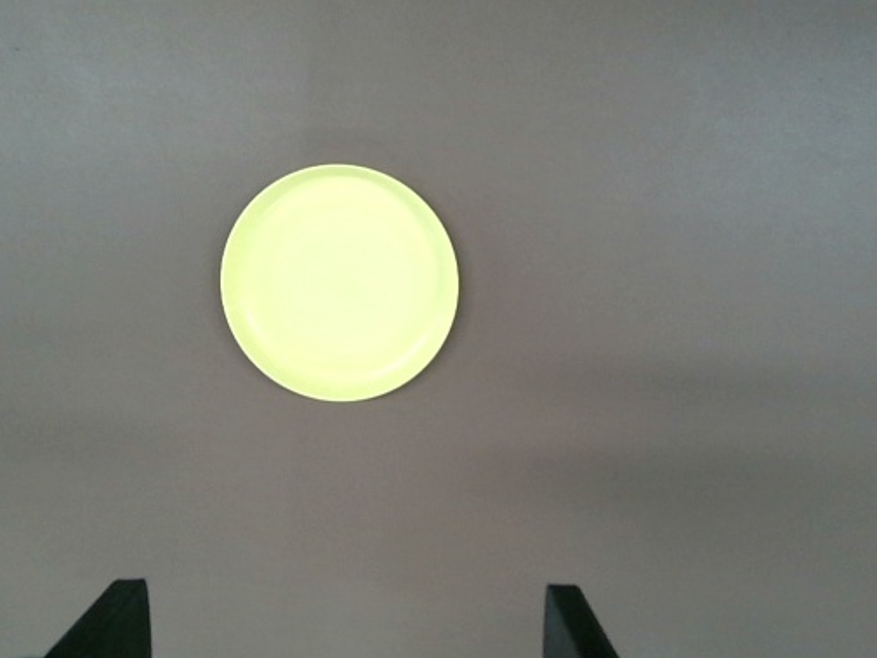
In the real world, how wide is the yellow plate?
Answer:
~18.4 centimeters
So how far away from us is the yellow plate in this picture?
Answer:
~52.9 centimeters
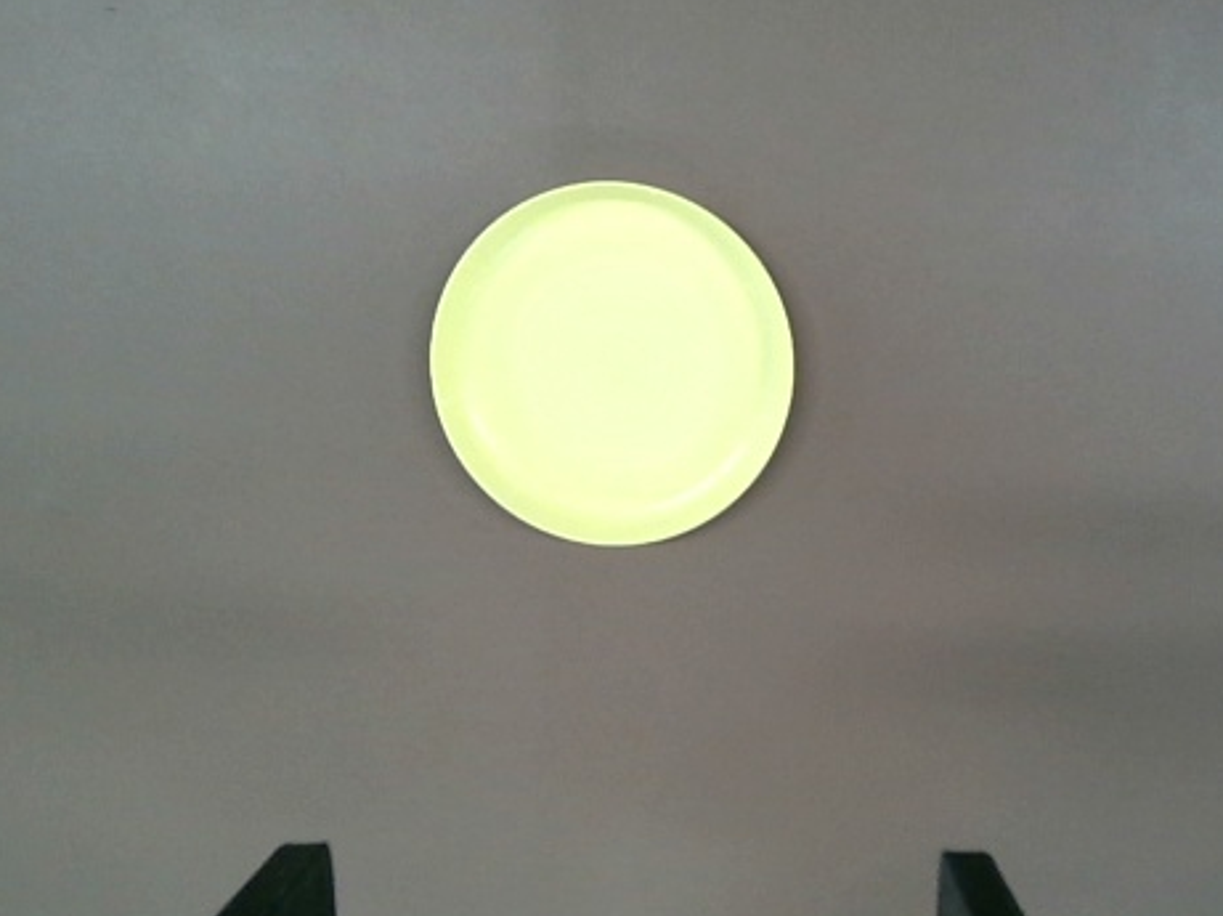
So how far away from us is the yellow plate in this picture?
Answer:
~52.7 centimeters
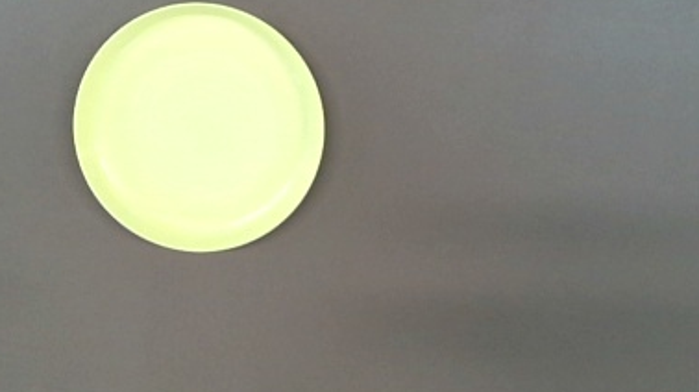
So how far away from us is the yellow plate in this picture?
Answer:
~53.5 centimeters
